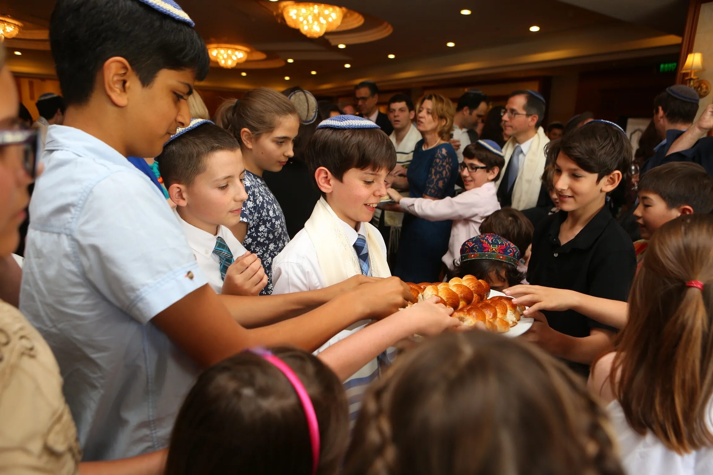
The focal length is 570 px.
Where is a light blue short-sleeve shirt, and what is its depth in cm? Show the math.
Location: (108, 293)
Opposite edges: (80, 131), (134, 453)
Span in pixels = sqrt((134 - 80)^2 + (453 - 131)^2) = 326 px
Actual span: about 49.6 cm
Distance from the camera = focal length * actual span / span in pixels = 570 * 49.6 / 326 = 86.7 cm
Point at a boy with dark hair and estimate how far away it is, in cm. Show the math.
Location: (341, 224)
Opposite edges: (347, 117), (352, 412)
Span in pixels = sqrt((352 - 347)^2 + (412 - 117)^2) = 295 px
Actual span: about 76.0 cm
Distance from the camera = focal length * actual span / span in pixels = 570 * 76.0 / 295 = 146.8 cm
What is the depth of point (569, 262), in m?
1.576
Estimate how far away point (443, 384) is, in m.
0.616
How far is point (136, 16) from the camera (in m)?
0.879
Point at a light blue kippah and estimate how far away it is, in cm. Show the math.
Location: (347, 122)
Opposite edges: (319, 122), (381, 127)
Span in pixels = sqrt((381 - 319)^2 + (127 - 122)^2) = 62 px
Actual span: about 15.9 cm
Distance from the camera = focal length * actual span / span in pixels = 570 * 15.9 / 62 = 146.2 cm
